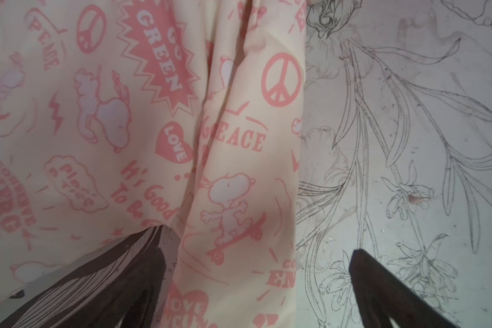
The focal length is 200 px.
### What is the Euclidean distance from the gripper fingertips to the jacket at (137, 97), in m? Just the number.
0.130

